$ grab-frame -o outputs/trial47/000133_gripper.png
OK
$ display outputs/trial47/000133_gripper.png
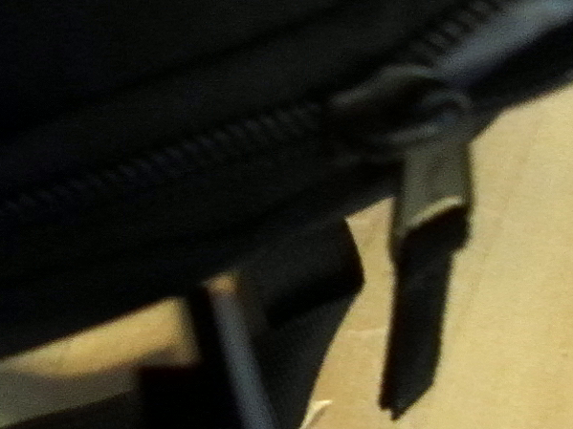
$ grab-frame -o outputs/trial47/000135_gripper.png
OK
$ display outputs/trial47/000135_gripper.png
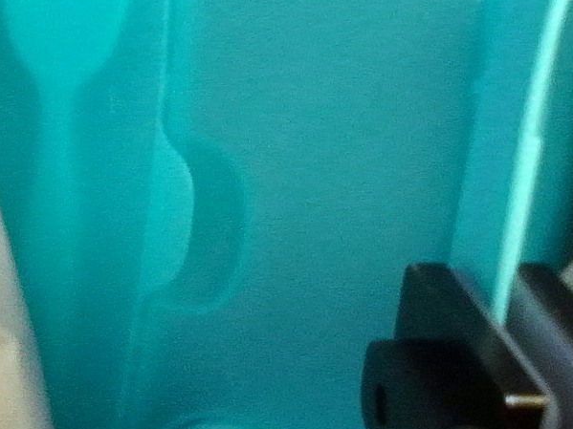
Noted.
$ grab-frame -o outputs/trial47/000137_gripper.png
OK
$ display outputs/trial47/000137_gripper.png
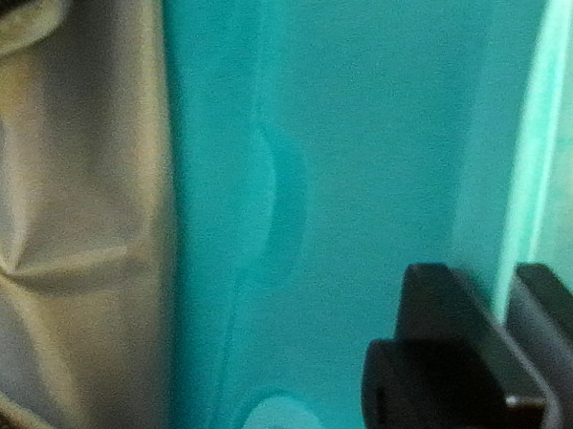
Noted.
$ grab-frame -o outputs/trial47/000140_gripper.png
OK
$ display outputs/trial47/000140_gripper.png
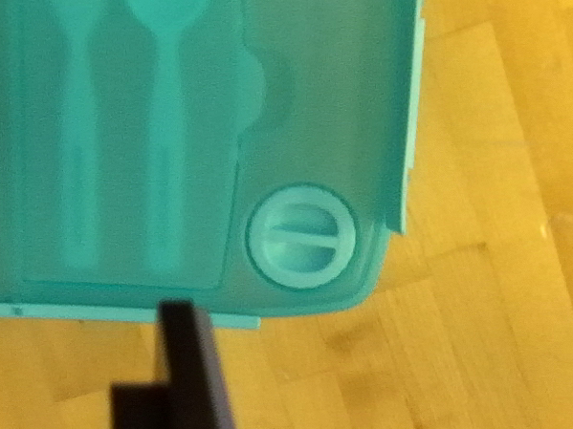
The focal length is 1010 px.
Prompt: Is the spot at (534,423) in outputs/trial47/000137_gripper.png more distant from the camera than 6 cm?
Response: Yes.

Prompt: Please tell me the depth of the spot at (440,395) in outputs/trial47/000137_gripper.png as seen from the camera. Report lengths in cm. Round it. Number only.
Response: 14

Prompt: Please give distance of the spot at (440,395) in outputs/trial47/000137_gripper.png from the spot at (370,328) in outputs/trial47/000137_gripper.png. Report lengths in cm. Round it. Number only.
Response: 4

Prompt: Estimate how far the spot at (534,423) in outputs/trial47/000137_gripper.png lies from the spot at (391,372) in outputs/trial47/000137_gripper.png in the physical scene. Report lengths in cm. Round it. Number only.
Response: 2

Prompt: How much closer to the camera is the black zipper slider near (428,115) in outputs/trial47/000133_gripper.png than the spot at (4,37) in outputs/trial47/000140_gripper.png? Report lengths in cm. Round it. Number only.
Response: 28

